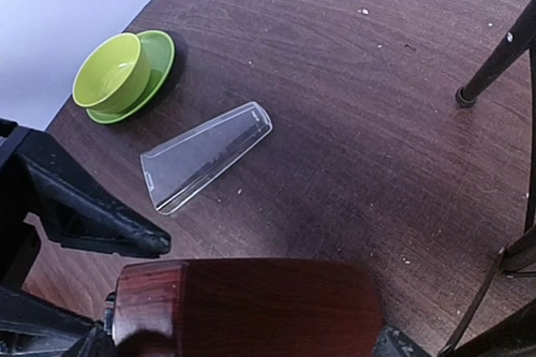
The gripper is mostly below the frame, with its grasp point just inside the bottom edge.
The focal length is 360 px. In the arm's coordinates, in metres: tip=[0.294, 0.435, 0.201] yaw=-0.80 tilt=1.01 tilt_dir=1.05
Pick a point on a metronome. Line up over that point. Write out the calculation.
Metronome: at (253, 320)
Going straight down, the gripper lands at: (270, 350)
Error right in the image ≈ -0.004 m
Error up in the image ≈ 0.011 m
Image right, in the arm's axes = (cos(yaw), sin(yaw)) = (cos(-0.80), sin(-0.80)) = (0.697, -0.717)
Image up, in the arm's axes = (-sin(yaw), cos(yaw)) = (0.717, 0.697)
Move = error right · image right + error up · image up = -0.004 · (0.697, -0.717) + 0.011 · (0.717, 0.697) = (0.005, 0.011) m
Goal = tip + move = (0.294, 0.435) + (0.005, 0.011) = (0.299, 0.446) m
Distance to move = √(0.005² + 0.011²) = 0.012 m
Already lined up (within 0.02 m)? 0.012 < 0.02, so yes
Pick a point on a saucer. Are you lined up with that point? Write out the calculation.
Saucer: at (163, 58)
Going straight down, the gripper lands at: (270, 350)
Error right in the image ≈ -0.174 m
Error up in the image ≈ 0.338 m
Image right, in the arm's axes = (cos(yaw), sin(yaw)) = (cos(-0.80), sin(-0.80)) = (0.697, -0.717)
Image up, in the arm's axes = (-sin(yaw), cos(yaw)) = (0.717, 0.697)
Move = error right · image right + error up · image up = -0.174 · (0.697, -0.717) + 0.338 · (0.717, 0.697) = (0.121, 0.360) m
Goal = tip + move = (0.294, 0.435) + (0.121, 0.360) = (0.415, 0.795) m
Distance to move = √(0.121² + 0.360²) = 0.380 m
Lined up (within 0.02 m)? 0.380 ≥ 0.02, so no
